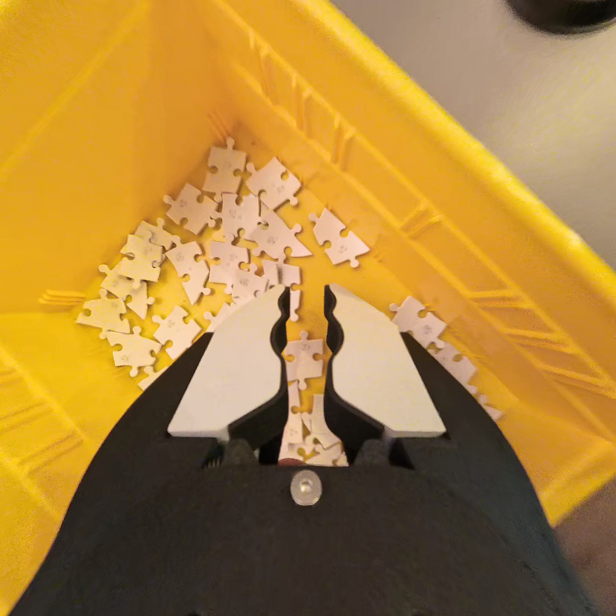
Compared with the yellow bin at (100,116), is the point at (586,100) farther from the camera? yep
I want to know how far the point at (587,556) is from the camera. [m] The depth is 0.192m.
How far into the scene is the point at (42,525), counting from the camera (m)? About 0.107m.
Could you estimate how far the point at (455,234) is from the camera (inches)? Looks like 3.9in.
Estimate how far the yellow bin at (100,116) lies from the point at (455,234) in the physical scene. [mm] Estimated: 164mm.
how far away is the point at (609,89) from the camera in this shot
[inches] Depth: 6.4in.
